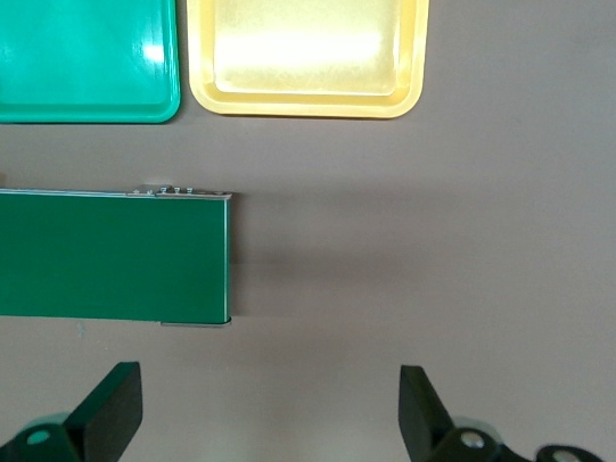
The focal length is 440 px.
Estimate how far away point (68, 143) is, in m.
0.541
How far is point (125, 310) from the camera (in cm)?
51.4
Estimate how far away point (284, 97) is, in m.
0.524
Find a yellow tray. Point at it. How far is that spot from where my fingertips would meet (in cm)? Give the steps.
Where the fingertips would meet: at (274, 376), depth ≈ 16.4 cm
Yellow tray: at (306, 26), depth ≈ 51.1 cm
Ahead = object depth - fingertip depth = 51.1 - 16.4 = 34.7 cm
Right of the fingertips ≈ 1.5 cm
Down from the fingertips ≈ -28.0 cm
Straight-line distance = sqrt(ahead^2 + right^2 + down^2) = sqrt(34.7^2 + 1.5^2 + (-28.0)^2) = 44.6 cm
